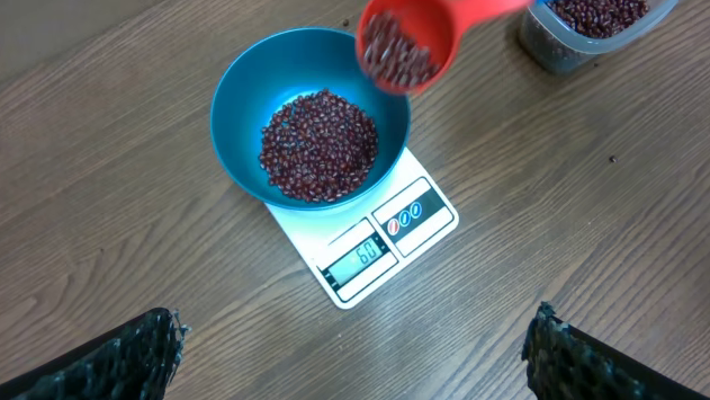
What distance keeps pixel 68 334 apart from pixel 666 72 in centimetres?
71.9

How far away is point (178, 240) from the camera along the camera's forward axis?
1.242 feet

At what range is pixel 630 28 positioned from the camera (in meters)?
0.368

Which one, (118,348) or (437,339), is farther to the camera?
(437,339)

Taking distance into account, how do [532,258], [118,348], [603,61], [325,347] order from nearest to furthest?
[118,348]
[325,347]
[532,258]
[603,61]

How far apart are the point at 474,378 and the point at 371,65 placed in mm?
298

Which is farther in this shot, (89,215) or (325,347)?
(89,215)

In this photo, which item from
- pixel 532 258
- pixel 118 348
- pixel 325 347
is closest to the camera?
pixel 118 348

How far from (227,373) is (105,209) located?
0.217 m

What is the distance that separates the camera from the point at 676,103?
0.425 metres

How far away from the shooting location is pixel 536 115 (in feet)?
1.375

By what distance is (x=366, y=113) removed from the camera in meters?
0.370

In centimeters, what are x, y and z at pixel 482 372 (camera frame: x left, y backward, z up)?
(-12.2, -34.8, -16.5)

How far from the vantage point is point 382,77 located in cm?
23.2

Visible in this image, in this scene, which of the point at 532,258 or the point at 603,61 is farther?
the point at 603,61

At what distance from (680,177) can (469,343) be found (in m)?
0.302

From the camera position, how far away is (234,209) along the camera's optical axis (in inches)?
15.26

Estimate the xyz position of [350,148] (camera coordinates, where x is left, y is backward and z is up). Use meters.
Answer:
(0.004, -0.356, 0.050)

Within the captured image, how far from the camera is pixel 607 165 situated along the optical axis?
0.404m

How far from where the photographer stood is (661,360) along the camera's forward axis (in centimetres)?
35.3

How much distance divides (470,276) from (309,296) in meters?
0.164

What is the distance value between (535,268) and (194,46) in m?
0.463

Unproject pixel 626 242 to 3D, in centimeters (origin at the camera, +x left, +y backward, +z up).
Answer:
(-28.7, -38.2, -4.5)
